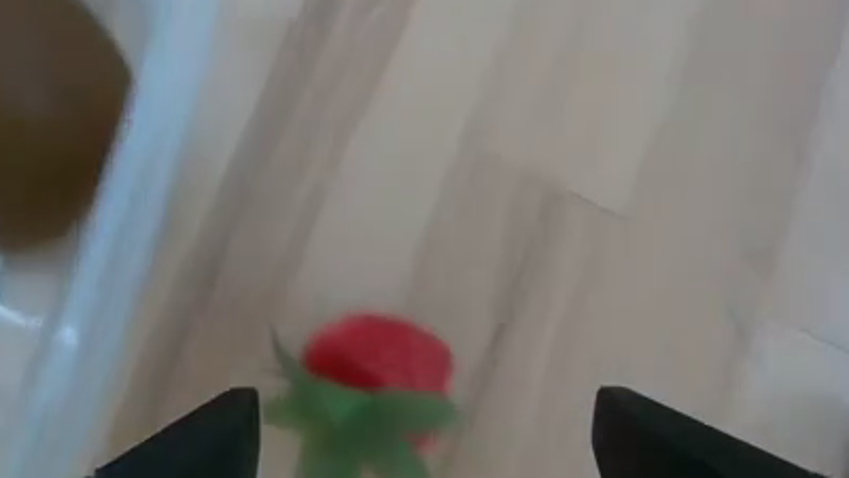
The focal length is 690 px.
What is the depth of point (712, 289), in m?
0.177
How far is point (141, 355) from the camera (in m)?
0.145
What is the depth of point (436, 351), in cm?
15.8
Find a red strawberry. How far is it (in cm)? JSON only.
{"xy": [372, 351], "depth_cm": 15.1}
